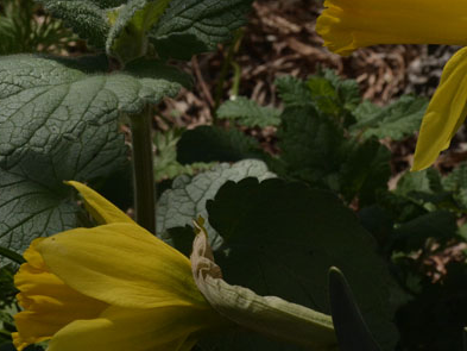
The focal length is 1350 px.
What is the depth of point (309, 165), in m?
0.579
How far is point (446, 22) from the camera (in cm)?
38.6
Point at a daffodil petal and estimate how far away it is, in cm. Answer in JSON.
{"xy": [121, 265], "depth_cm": 35.9}
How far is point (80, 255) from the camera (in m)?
0.354
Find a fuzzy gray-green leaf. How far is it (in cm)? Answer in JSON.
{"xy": [52, 112], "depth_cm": 40.4}
